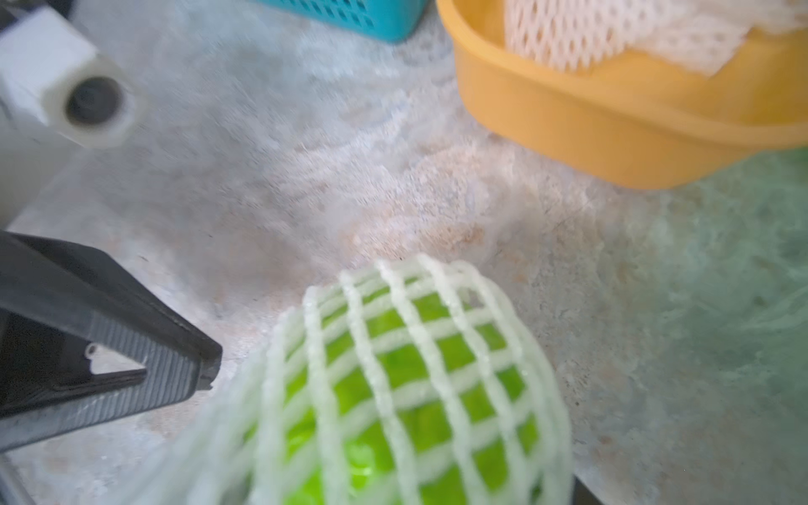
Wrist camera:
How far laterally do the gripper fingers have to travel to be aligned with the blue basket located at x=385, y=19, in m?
0.005 m to the left
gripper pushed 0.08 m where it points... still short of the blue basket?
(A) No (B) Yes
(B)
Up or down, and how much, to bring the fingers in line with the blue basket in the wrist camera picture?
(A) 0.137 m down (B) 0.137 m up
(B)
